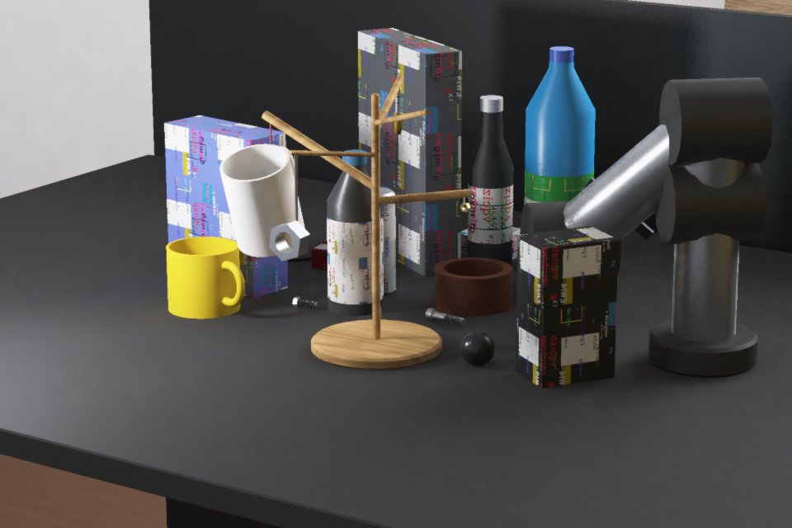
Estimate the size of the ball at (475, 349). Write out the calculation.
Physical size: about 4.0 cm
Edges: (465, 360), (489, 336)
Size in the image = sqrt((489 - 465)^2 + (360 - 336)^2) = 34 px
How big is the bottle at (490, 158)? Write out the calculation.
Physical size: about 21.6 cm
Edges: (490, 96), (490, 258)
Size in the image = 258 - 96 = 162 px
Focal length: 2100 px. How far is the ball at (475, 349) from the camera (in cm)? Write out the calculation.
Distance = focal length * physical size / size in the image = 2100 * 4.0 / 34 = 247.1 cm
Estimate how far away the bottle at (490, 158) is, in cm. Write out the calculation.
Distance = focal length * physical size / size in the image = 2100 * 21.6 / 162 = 280.0 cm
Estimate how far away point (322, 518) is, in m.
2.007
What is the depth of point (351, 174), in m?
2.428
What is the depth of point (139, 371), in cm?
240.1
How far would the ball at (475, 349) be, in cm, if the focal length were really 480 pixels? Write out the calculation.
Distance = focal length * physical size / size in the image = 480 * 4.0 / 34 = 56.5 cm
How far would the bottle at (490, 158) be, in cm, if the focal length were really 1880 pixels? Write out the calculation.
Distance = focal length * physical size / size in the image = 1880 * 21.6 / 162 = 250.7 cm
